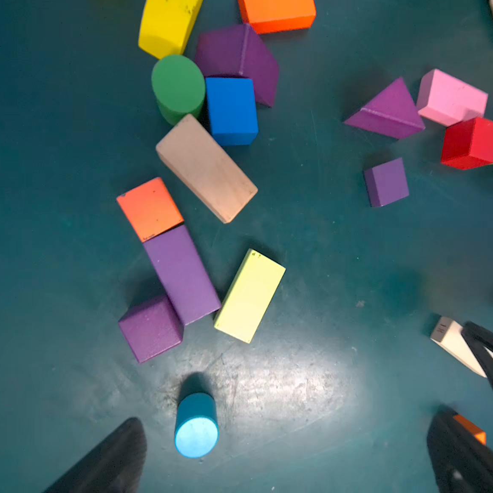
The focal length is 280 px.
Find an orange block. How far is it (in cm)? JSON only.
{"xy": [150, 208], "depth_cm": 18.5}
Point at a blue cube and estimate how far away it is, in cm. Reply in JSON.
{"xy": [229, 93], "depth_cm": 17.6}
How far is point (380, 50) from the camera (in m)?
0.232
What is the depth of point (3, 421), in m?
0.187
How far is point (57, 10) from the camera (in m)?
0.171
